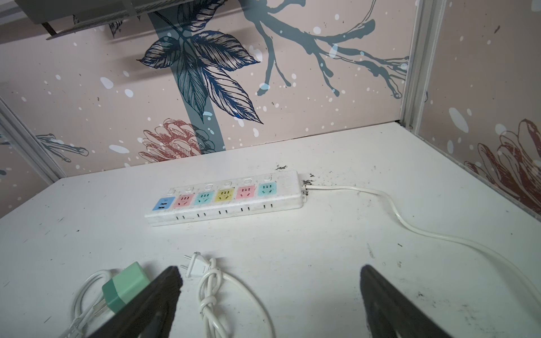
Prompt: To get the green adapter to the long power strip, which way does it have to go in the frame: down or up?
Response: up

Prompt: left or right: which way does the long power strip go to reach the green adapter?
Response: left

